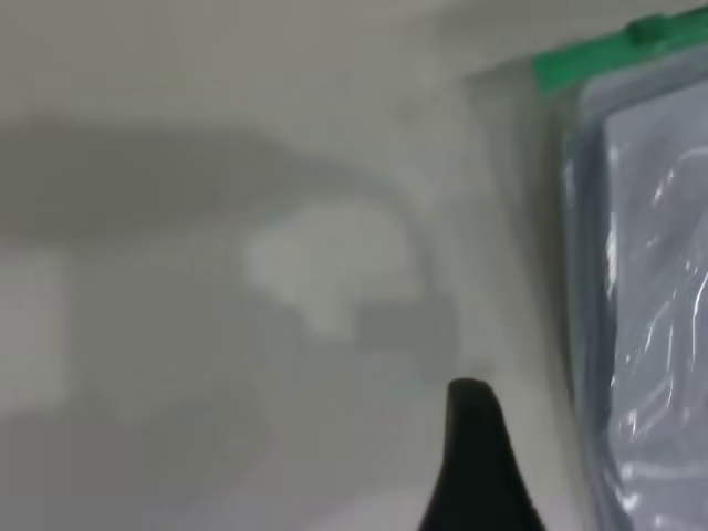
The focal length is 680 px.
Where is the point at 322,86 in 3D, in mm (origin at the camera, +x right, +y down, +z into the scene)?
(-12, -56, 204)

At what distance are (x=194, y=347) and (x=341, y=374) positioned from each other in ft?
0.147

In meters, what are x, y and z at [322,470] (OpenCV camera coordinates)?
(-0.012, 0.060, 0.207)

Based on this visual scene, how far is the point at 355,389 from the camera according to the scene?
20.9 centimetres

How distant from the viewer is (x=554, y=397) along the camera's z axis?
23.1 cm

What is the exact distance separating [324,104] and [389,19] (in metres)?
0.034

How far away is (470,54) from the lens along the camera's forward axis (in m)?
0.218

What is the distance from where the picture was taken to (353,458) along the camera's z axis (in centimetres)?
21.0

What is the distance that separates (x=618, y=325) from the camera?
22.5cm

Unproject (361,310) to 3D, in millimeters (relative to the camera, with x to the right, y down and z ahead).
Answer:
(0, 11, 209)

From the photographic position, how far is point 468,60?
8.59 inches

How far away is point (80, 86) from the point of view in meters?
0.183

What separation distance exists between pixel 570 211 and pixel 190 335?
12.7cm

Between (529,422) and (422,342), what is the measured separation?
4.8 centimetres

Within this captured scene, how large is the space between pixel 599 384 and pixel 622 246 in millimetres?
46

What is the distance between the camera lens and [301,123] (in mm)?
201

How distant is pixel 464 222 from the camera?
219 mm

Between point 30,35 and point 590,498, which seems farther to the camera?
point 590,498

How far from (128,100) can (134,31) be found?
1.9cm
